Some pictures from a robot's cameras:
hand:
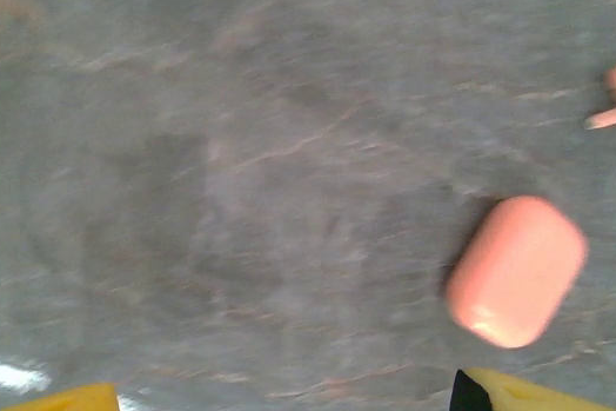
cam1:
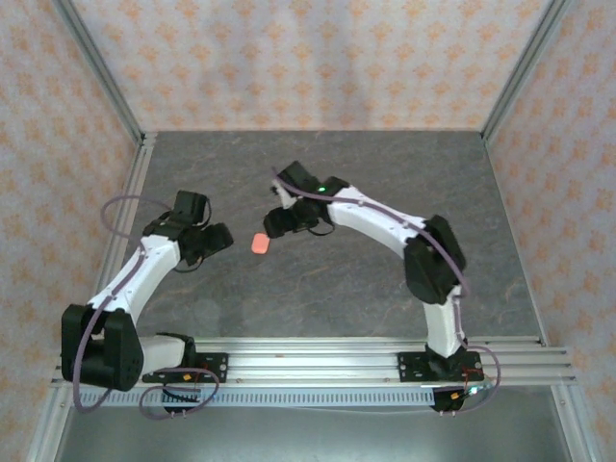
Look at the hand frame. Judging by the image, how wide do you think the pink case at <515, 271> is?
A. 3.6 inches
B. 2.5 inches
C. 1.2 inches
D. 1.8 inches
D.
